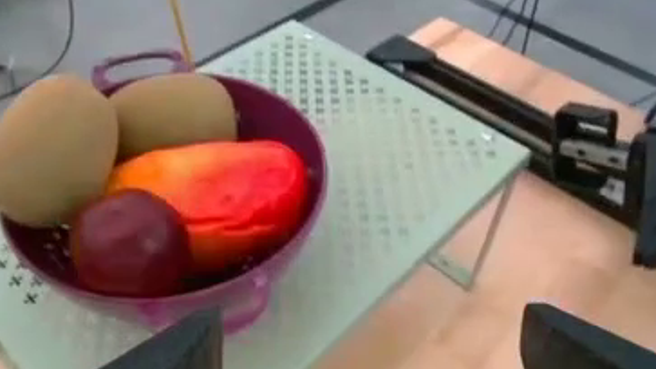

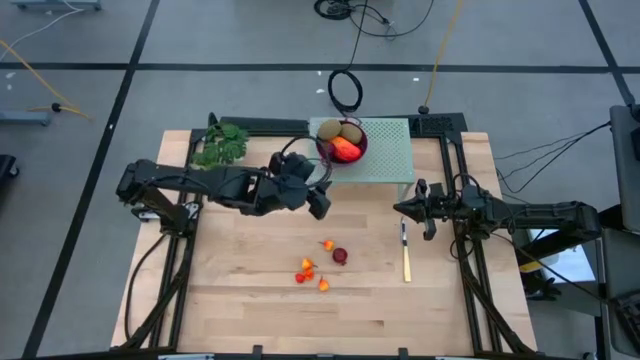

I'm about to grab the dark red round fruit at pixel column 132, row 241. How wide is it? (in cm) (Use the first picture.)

About 4.5 cm.

